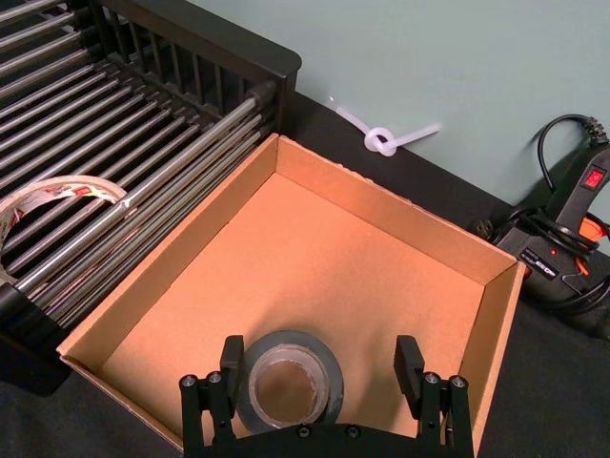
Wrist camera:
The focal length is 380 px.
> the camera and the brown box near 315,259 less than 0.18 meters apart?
no
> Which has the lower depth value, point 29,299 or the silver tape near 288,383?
Point 29,299 is nearer.
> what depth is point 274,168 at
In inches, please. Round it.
Roughly 12 inches from the viewpoint.
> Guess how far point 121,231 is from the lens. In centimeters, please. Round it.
20 centimeters, roughly.
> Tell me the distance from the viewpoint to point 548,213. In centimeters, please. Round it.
The depth is 25 centimeters.
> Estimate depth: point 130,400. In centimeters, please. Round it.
The camera is 20 centimeters from point 130,400.
